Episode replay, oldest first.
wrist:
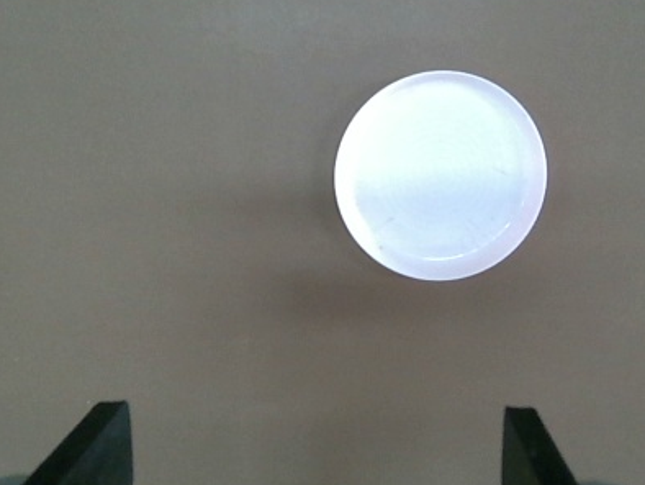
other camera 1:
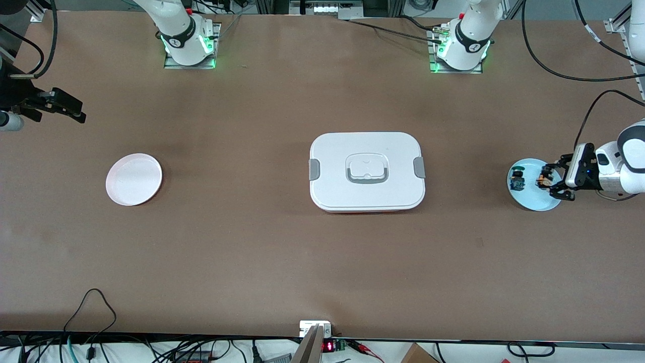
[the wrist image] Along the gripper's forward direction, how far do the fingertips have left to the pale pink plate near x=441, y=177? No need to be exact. 16 in
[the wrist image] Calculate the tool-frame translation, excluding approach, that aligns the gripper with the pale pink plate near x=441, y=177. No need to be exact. right: 3 in / up: 1 in
